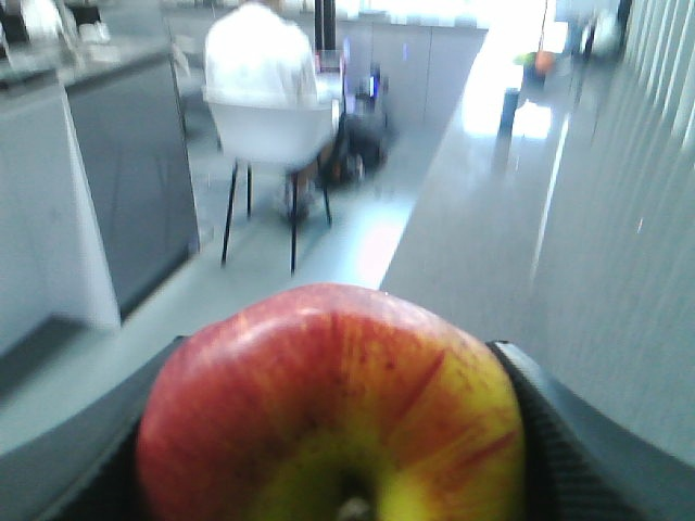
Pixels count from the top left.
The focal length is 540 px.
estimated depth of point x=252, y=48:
212.7 cm.
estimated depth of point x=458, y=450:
8.8 cm.
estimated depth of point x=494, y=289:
90.3 cm.
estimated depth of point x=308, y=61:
219.9 cm.
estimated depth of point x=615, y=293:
89.4 cm.
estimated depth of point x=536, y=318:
83.6 cm.
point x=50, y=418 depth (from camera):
175.1 cm.
